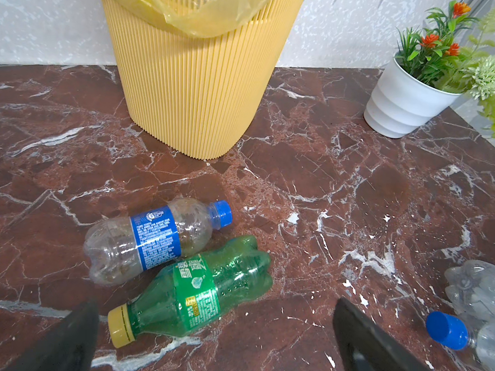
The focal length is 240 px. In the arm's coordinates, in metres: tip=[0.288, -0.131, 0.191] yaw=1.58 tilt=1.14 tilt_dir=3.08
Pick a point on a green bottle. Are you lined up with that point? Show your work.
Green bottle: at (199, 288)
Where the gripper would land if lowered straight down: (183, 355)
Offset right in the picture ~ 0.007 m
Offset up in the picture ~ 0.043 m
Picture right, in the arm's axes = (cos(yaw), sin(yaw)) = (cos(1.58), sin(1.58)) = (-0.009, 1.000)
Picture up, in the arm's axes = (-sin(yaw), cos(yaw)) = (-1.000, -0.009)
Move = offset right * picture right + offset up * picture up = 0.007 * (-0.009, 1.000) + 0.043 * (-1.000, -0.009) = (-0.043, 0.007) m
Goal = tip + move = (0.288, -0.131) + (-0.043, 0.007) = (0.245, -0.124) m
Length of the move = sqrt((-0.043)**2 + 0.007**2) = 0.044 m
Lined up (within 0.02 m)? 0.044 >= 0.02, so no
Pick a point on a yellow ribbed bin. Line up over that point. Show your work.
Yellow ribbed bin: at (194, 84)
Where the gripper would land if lowered straight down: (183, 355)
Offset right in the picture ~ -0.014 m, after correcting for the viewing angle (in raw pixels, the point is right of the landing spot)
Offset up in the picture ~ 0.228 m
Picture right, in the arm's axes = (cos(yaw), sin(yaw)) = (cos(1.58), sin(1.58)) = (-0.009, 1.000)
Picture up, in the arm's axes = (-sin(yaw), cos(yaw)) = (-1.000, -0.009)
Move = offset right * picture right + offset up * picture up = -0.014 * (-0.009, 1.000) + 0.228 * (-1.000, -0.009) = (-0.228, -0.016) m
Goal = tip + move = (0.288, -0.131) + (-0.228, -0.016) = (0.060, -0.147) m
Length of the move = sqrt((-0.228)**2 + (-0.016)**2) = 0.229 m
Lined up before the move (within 0.02 m)? 0.229 >= 0.02, so no
